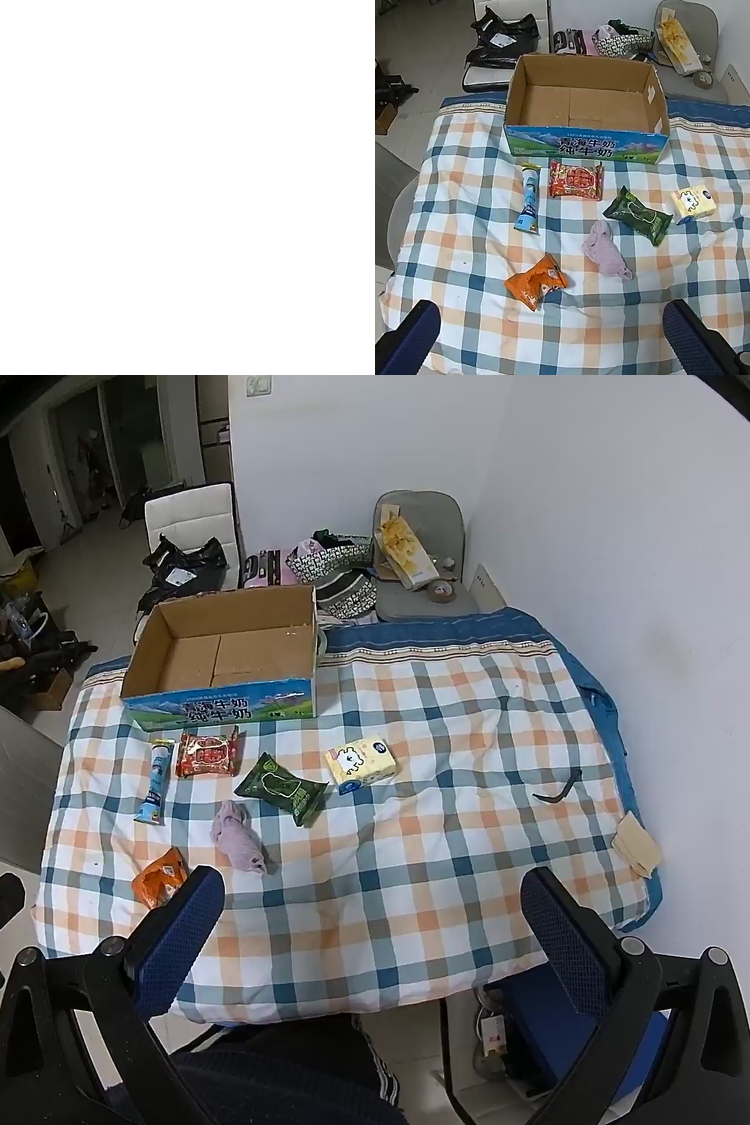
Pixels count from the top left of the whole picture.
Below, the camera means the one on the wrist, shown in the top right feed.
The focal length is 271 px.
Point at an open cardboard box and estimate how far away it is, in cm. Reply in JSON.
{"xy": [587, 143], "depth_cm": 53.3}
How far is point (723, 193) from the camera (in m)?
0.54
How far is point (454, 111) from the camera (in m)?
0.66
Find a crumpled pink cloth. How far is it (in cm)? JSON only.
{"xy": [605, 249], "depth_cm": 48.1}
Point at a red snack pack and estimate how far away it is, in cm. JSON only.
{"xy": [575, 180], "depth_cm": 55.5}
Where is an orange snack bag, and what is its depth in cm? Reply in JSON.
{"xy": [537, 282], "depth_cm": 45.0}
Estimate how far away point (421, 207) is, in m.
0.56
